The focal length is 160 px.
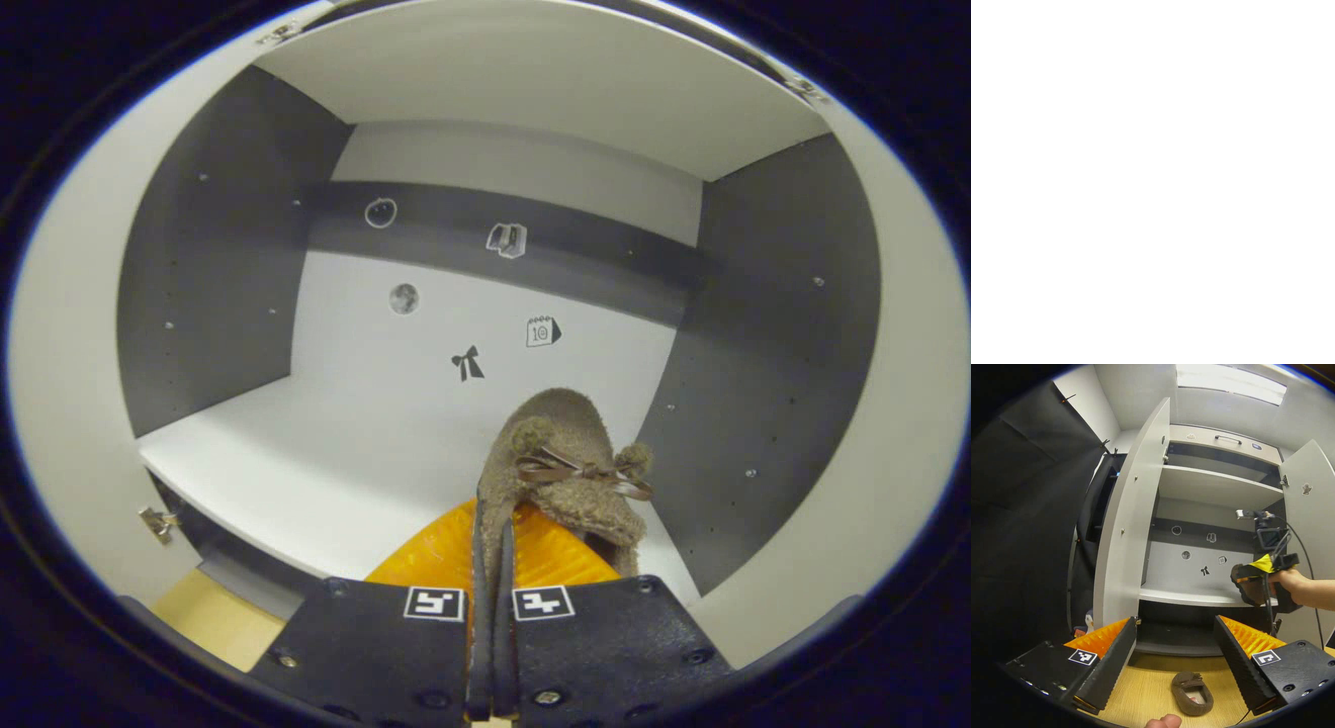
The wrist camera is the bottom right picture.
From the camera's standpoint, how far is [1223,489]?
579 mm

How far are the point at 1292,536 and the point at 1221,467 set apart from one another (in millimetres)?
492

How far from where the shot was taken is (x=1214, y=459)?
1.953 ft

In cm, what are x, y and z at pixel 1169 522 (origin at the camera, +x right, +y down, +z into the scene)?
(7.9, -13.2, 78.5)

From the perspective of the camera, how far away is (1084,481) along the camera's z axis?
1.034m

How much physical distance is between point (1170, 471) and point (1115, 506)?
44.1cm

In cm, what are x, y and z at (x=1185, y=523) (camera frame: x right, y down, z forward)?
(15.8, -12.6, 77.5)

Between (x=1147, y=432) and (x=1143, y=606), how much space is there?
28.93 inches

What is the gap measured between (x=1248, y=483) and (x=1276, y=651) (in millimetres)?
613

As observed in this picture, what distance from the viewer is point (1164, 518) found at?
79.0 centimetres

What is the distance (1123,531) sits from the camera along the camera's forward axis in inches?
8.96

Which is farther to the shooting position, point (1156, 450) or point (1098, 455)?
point (1098, 455)

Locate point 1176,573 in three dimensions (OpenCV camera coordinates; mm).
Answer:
(110, 152, 766)

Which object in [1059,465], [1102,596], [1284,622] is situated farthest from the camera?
[1059,465]

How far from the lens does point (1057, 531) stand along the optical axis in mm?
874

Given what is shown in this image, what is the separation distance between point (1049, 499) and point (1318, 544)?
1219 mm

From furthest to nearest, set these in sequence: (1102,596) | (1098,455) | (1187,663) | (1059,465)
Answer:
(1098,455) → (1059,465) → (1187,663) → (1102,596)

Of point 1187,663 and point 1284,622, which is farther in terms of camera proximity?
point 1187,663

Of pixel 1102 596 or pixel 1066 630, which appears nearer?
pixel 1102 596

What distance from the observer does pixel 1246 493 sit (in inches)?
21.93

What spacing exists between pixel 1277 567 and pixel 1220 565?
0.528 m

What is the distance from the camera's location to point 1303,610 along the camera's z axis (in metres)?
0.265

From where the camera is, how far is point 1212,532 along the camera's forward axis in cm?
75.6
